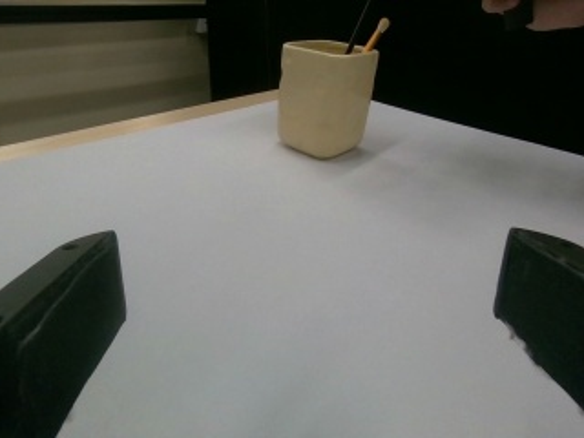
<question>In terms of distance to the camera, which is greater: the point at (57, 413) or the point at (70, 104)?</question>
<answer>The point at (70, 104) is the more distant one.</answer>
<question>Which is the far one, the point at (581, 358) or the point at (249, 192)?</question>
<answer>The point at (249, 192), by depth.</answer>
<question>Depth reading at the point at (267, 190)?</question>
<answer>Close to 36.7 centimetres.</answer>
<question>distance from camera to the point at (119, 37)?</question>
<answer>Approximately 143.9 centimetres.</answer>
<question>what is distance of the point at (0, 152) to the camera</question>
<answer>Roughly 43.6 centimetres from the viewpoint.</answer>
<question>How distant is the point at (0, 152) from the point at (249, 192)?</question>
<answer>About 31.3 centimetres.</answer>
